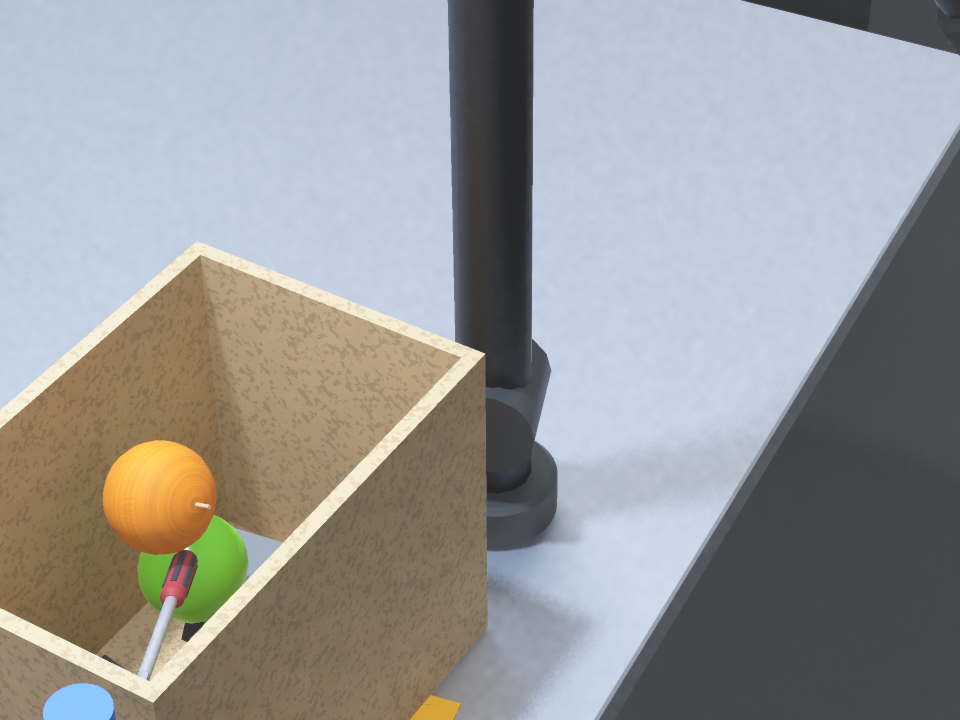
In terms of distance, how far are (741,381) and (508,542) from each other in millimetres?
232

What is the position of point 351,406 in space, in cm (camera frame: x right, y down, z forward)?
(-7.6, 2.7, 137.6)

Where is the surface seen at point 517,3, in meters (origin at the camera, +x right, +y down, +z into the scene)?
(0.020, -0.192, 1.259)

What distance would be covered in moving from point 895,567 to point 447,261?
110.0 centimetres

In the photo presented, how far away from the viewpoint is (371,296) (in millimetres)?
1696

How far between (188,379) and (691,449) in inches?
14.10

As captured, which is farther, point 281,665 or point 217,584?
point 217,584

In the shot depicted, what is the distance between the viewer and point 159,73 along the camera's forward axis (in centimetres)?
192.3

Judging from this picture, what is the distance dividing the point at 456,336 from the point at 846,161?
20.31 inches

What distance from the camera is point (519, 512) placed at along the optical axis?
147.8 centimetres

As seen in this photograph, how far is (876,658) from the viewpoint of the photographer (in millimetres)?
2553

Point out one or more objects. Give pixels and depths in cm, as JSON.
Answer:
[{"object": "screwdriver", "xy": [171, 601], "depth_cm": 125.3}]

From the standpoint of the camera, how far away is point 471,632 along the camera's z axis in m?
1.42

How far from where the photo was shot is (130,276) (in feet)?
5.63

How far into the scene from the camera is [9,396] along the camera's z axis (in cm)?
161.4

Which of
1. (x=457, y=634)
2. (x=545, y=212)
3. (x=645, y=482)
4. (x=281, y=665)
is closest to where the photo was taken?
(x=281, y=665)

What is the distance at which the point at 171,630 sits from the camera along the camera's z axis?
4.721 feet

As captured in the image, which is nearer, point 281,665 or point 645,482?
point 281,665
